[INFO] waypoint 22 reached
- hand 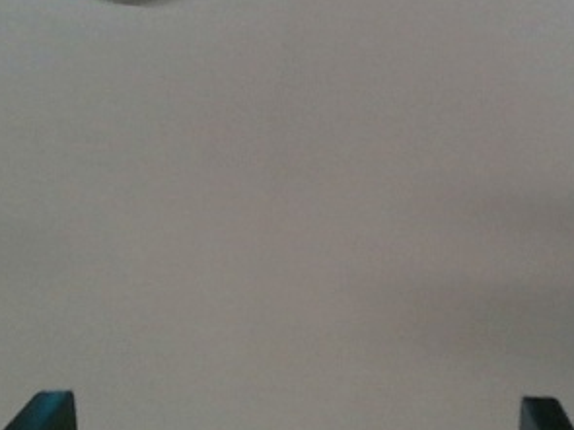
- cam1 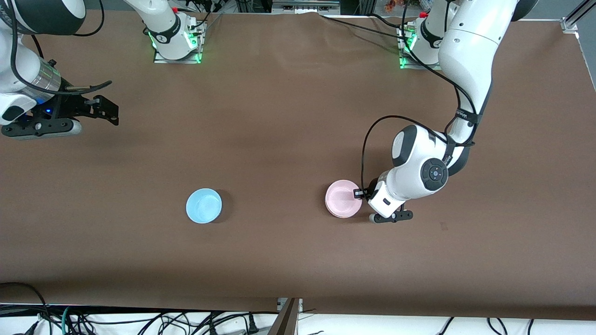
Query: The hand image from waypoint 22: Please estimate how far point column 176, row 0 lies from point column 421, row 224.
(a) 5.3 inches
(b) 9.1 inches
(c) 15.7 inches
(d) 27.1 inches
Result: (b)
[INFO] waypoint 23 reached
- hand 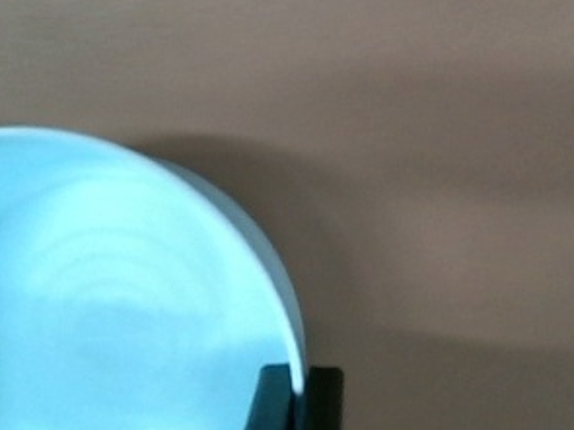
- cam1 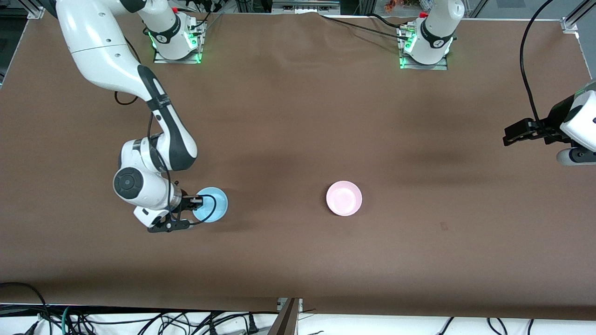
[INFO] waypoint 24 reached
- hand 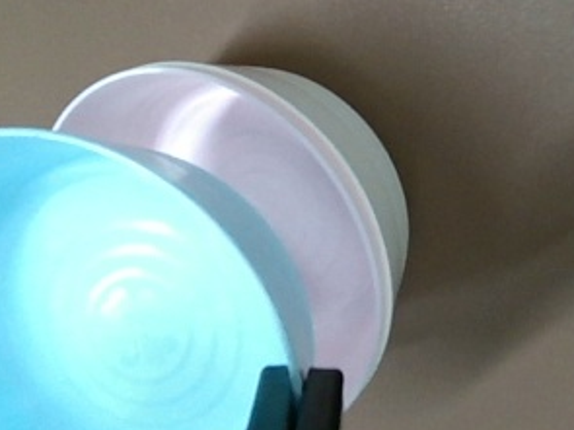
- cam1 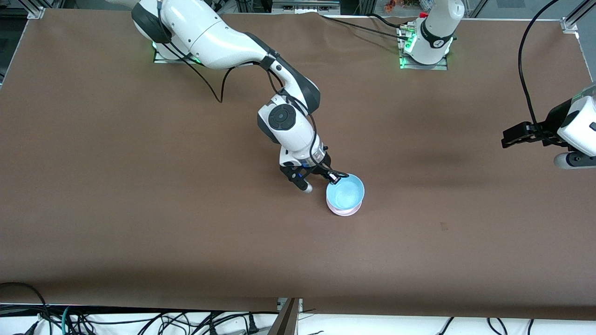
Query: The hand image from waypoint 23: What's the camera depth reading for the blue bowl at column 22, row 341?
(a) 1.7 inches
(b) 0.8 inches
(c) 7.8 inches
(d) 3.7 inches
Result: (c)
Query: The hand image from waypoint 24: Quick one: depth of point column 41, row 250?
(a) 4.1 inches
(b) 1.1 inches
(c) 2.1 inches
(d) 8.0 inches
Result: (d)
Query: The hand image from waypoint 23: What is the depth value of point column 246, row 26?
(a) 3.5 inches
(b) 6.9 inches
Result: (b)
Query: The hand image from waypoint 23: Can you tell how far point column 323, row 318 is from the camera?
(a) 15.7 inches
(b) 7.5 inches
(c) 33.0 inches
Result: (b)
